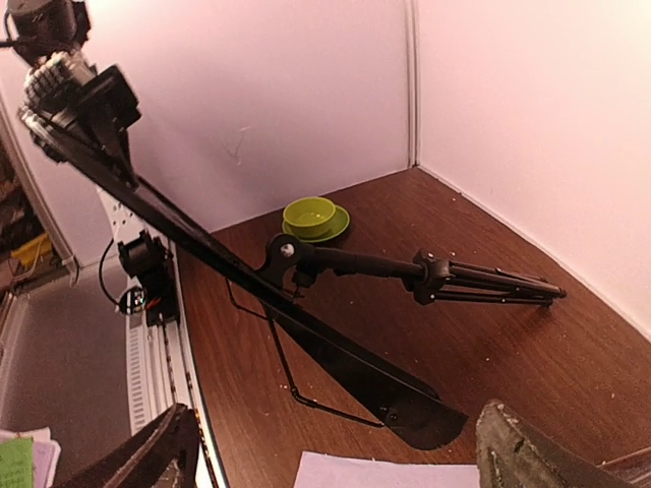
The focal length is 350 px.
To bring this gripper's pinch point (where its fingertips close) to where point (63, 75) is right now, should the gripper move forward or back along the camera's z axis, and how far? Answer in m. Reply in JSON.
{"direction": "forward", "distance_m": 0.072}

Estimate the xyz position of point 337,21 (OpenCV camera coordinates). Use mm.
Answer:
(16, -533, 720)

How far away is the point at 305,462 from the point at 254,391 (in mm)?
136

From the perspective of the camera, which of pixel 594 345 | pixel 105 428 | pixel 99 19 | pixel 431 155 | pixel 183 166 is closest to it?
pixel 105 428

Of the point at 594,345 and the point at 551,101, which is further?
the point at 551,101

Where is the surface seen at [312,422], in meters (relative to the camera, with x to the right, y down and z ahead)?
(-0.024, 0.248, 0.430)

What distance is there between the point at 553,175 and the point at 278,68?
0.65 m

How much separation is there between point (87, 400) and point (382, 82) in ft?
3.25

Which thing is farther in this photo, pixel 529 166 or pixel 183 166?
pixel 183 166

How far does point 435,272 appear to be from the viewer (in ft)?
1.20

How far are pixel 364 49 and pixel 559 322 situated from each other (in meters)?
0.77

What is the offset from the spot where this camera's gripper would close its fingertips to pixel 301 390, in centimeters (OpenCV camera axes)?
(-4.4, 16.3, 38.0)

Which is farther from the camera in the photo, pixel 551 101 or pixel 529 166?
pixel 529 166

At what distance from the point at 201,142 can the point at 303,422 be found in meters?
0.63

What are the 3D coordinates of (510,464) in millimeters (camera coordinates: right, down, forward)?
(47, 58, 69)

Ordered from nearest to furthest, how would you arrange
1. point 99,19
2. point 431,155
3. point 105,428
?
point 105,428
point 99,19
point 431,155

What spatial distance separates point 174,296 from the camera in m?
0.64

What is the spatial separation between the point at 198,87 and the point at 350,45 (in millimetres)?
384

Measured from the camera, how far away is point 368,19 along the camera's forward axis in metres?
0.75

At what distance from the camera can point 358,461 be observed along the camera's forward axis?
0.38 m

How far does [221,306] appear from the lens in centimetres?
62.0

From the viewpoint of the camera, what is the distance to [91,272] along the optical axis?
2.407 feet

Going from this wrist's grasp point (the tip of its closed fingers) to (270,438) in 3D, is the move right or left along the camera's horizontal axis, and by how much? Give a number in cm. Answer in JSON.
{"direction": "left", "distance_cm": 8.4}

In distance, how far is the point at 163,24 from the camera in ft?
1.85

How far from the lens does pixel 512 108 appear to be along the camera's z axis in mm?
630

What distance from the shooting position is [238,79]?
706mm

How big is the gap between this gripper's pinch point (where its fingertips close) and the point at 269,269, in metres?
0.22
